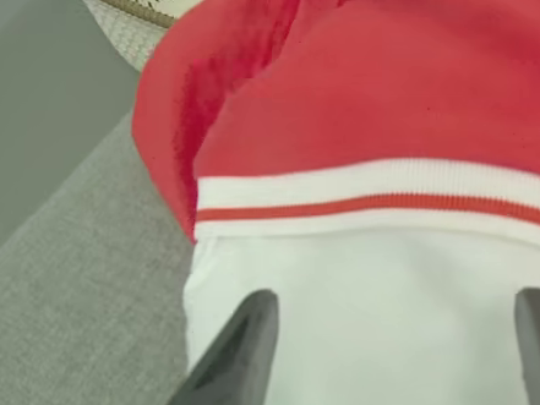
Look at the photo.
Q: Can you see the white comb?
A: No.
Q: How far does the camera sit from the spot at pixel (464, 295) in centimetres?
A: 11.6 cm.
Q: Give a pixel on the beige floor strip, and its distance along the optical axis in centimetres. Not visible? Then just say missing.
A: missing
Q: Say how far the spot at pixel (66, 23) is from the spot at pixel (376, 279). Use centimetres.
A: 82.6 cm.
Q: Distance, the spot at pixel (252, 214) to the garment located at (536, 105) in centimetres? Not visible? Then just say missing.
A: 7.1 cm.
